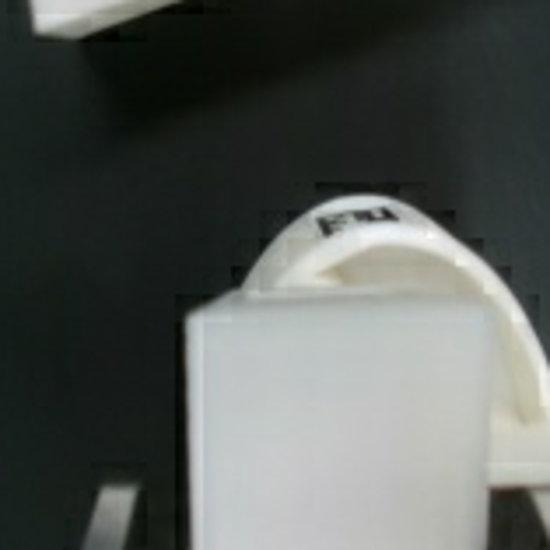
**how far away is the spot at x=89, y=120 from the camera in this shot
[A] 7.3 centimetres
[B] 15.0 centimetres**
B

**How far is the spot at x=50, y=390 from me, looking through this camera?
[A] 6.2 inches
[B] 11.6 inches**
A

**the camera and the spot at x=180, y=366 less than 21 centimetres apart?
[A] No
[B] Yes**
B

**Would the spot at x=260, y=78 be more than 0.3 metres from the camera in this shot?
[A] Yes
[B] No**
B

